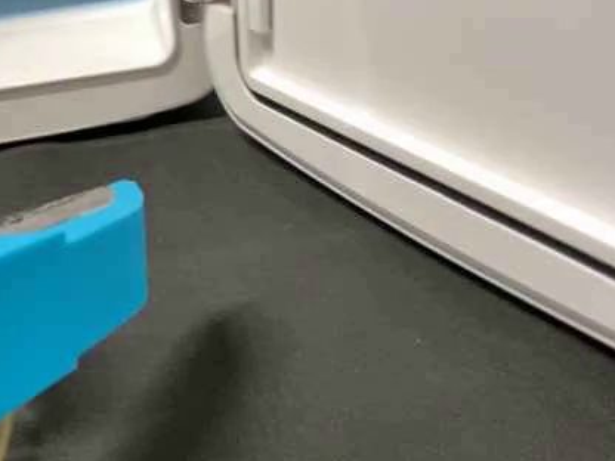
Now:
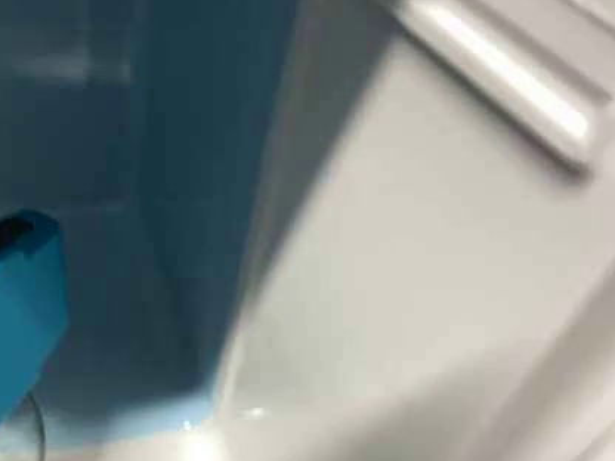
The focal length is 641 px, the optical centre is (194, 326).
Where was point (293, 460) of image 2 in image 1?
out of view
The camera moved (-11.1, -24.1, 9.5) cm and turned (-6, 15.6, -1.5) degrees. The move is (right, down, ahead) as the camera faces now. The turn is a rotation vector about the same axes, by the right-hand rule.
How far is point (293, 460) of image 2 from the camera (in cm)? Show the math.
Match in image 1: out of view, so can't triangulate
Depth ≈ 16.2 cm
